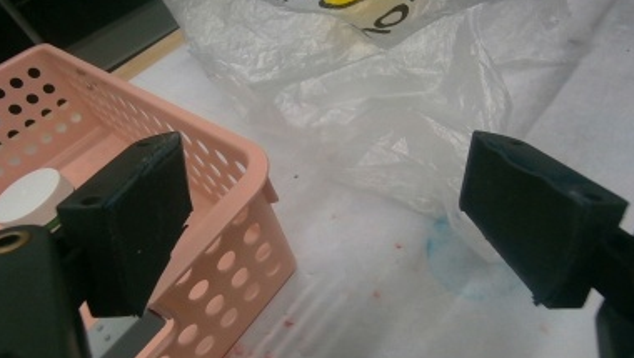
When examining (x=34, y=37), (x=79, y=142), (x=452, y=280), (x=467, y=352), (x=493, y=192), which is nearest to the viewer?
(x=493, y=192)

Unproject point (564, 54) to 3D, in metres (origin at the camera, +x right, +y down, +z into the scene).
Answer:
(0.178, -0.090, 0.263)

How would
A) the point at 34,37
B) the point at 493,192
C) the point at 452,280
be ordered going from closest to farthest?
the point at 493,192 < the point at 452,280 < the point at 34,37

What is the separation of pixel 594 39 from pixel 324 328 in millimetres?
280

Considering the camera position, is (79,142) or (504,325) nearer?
(504,325)

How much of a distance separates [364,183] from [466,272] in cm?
7.7

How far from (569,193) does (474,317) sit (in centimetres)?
11.1

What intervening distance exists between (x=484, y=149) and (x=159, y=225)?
83 mm

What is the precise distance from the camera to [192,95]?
344 mm

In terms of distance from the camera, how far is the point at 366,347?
163 millimetres

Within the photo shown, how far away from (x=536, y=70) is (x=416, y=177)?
0.13 metres

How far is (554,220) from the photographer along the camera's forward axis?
0.07m

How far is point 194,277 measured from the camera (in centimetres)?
13.2

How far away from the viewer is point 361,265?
190mm

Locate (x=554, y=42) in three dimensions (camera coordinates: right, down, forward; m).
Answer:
(0.178, -0.102, 0.273)

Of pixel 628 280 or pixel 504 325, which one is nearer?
pixel 628 280

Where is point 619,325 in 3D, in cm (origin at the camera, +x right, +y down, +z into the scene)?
(5.2, 2.5, 6.4)

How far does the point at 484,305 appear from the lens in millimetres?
164

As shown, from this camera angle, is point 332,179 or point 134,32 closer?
point 332,179

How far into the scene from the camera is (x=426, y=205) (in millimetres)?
205

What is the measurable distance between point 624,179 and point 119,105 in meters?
0.30

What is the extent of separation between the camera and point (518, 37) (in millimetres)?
287

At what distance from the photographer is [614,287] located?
0.216 feet
